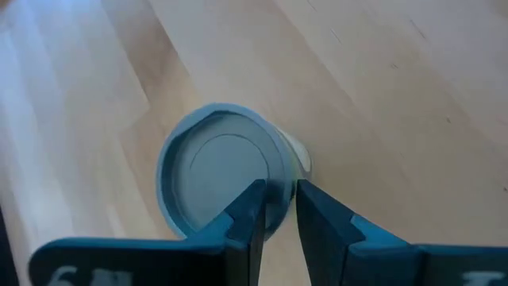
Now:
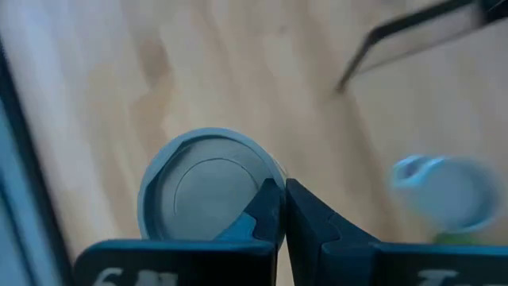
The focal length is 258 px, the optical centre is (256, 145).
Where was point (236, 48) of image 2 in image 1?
out of view
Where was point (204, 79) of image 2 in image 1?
[237, 55]
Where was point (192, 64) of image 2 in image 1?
[212, 38]
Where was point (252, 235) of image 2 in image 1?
on the gripper
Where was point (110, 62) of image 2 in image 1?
[91, 78]
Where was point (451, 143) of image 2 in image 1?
out of view
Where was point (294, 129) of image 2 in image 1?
[473, 99]
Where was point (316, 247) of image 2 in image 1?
on the gripper
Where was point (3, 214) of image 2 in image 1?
out of view
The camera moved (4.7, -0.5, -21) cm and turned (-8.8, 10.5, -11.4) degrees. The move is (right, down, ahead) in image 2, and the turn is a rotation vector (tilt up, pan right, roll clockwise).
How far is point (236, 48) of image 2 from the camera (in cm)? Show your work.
In image 1: out of view, so can't triangulate
Depth by eye ≈ 39.2 cm
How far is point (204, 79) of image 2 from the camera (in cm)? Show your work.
In image 1: (237, 55)
Lens distortion: small
Corrected for the turn = (237, 55) rotated by (8.8, -10.5, 11.4) degrees = (210, -2)
Parallax in y = -2 − 79 = -81 px
Pixels from centre = -2 − 145 = -147 px
Depth = (focal length × move down − pixels from centre × move ahead) / parallax = (258 × (-0.5) − (-147) × (-21)) / (-81) = (-129 − 3087) / (-81) = -3216 / (-81) = 39.7 cm
